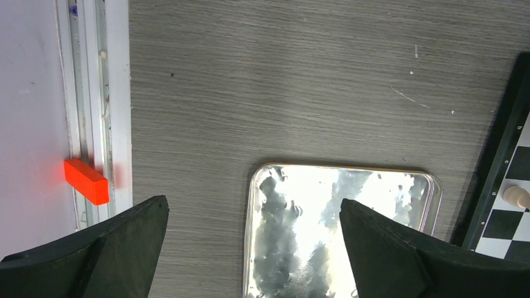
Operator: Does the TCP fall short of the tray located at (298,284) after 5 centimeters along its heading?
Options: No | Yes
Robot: No
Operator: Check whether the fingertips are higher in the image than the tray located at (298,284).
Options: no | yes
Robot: yes
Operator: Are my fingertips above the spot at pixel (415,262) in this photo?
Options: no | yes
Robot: yes
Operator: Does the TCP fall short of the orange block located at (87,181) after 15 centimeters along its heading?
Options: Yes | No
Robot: No
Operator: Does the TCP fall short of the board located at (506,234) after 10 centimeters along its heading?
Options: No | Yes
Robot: No
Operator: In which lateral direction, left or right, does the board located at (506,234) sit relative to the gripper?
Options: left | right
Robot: right
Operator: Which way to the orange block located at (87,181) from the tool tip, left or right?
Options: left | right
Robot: left
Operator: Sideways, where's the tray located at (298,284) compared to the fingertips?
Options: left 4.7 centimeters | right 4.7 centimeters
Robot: right 4.7 centimeters
